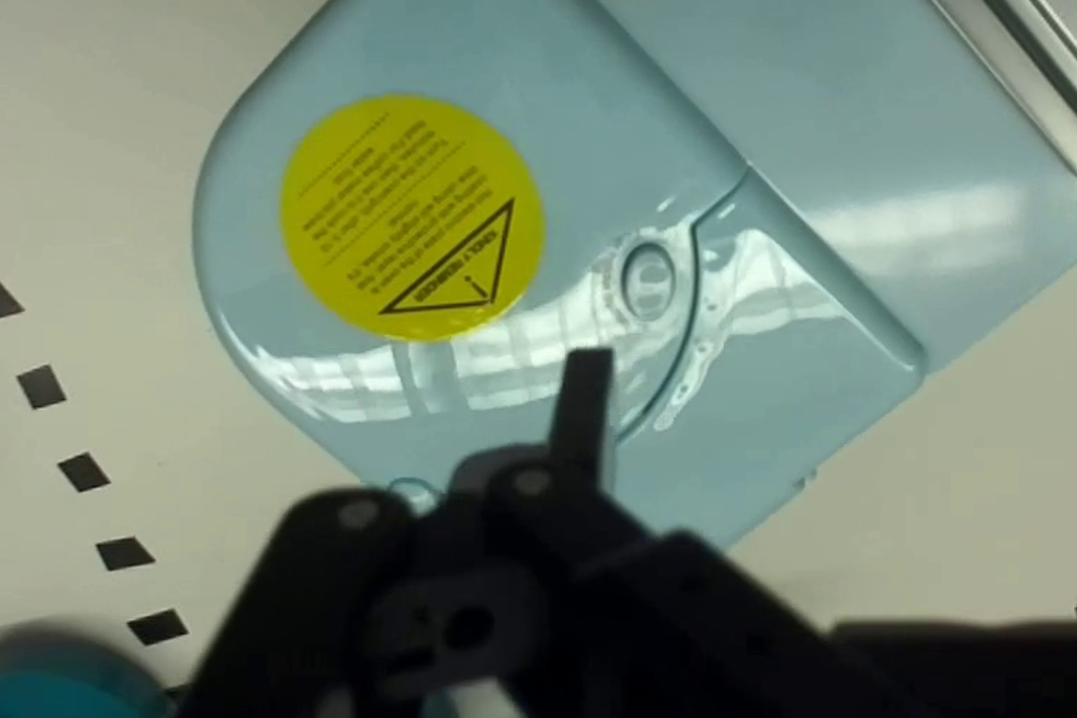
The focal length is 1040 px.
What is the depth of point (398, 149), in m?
0.250
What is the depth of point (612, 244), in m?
0.261
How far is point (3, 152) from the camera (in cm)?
46.6
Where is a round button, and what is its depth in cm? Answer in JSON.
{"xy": [649, 281], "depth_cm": 26.5}
